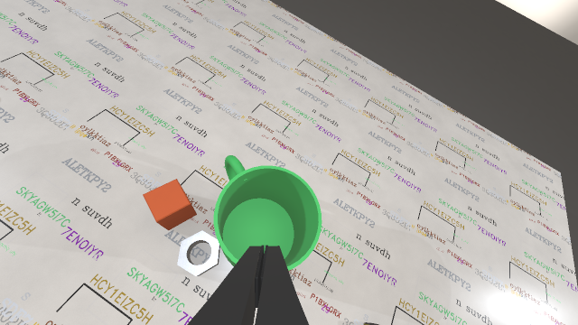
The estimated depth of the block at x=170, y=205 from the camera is 21.7 centimetres.
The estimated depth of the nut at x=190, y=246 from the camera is 23.2 centimetres.
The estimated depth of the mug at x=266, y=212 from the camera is 27.8 centimetres.
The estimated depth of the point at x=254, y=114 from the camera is 34.8 centimetres.
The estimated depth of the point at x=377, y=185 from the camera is 33.8 centimetres.
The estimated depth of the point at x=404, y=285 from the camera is 27.8 centimetres.
